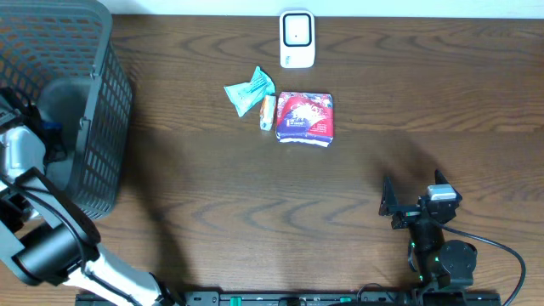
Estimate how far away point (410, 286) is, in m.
0.718
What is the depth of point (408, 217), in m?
0.692
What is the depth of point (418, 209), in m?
0.695
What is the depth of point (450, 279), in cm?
58.2
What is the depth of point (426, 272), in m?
0.665
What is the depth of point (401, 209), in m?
0.696
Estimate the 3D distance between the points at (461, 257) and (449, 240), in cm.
2.9
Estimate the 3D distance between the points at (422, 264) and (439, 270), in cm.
6.0
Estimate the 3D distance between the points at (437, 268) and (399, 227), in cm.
13.2
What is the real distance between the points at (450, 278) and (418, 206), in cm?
14.8
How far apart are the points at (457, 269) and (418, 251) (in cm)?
10.7
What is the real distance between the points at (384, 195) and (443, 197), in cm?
11.4
